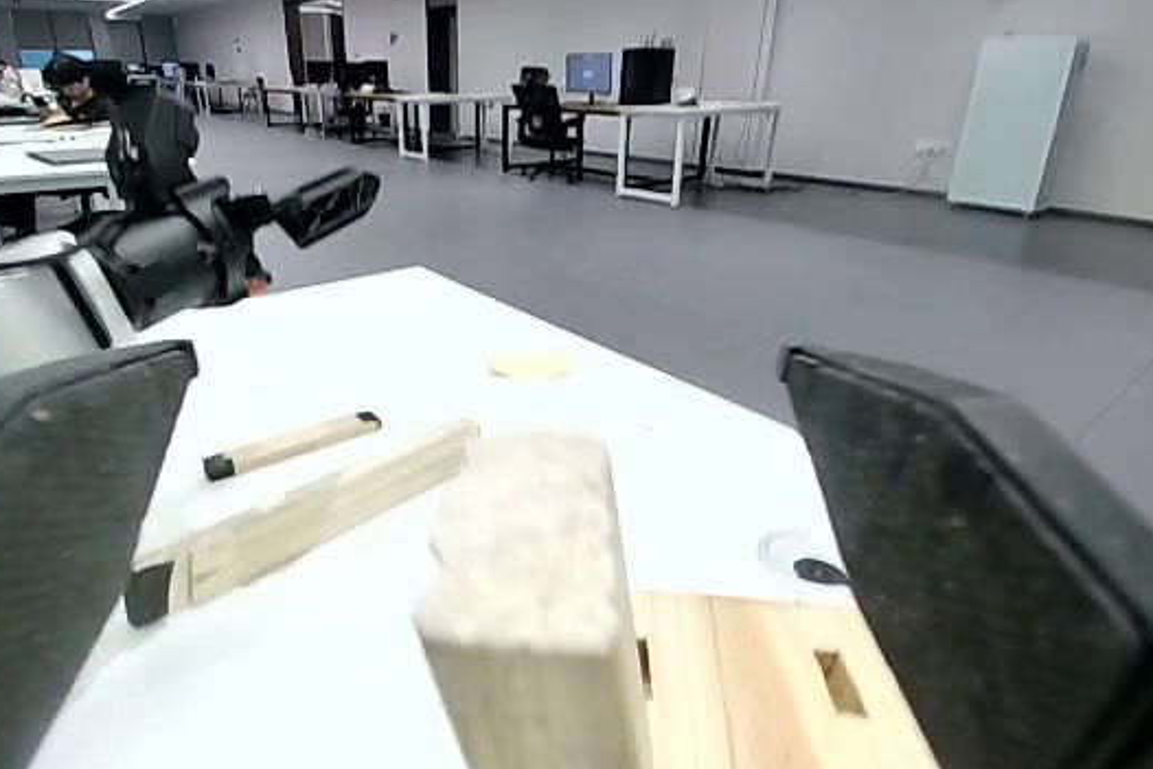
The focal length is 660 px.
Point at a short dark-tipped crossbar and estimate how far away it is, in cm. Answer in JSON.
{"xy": [292, 445], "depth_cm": 50.7}
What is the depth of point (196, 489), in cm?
46.7
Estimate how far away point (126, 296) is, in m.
0.285
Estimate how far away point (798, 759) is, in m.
0.266
